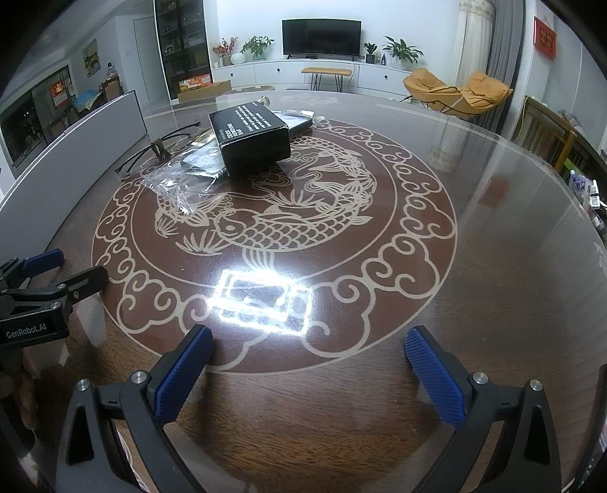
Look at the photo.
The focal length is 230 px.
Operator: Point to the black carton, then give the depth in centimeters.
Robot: (252, 140), 17.3 cm
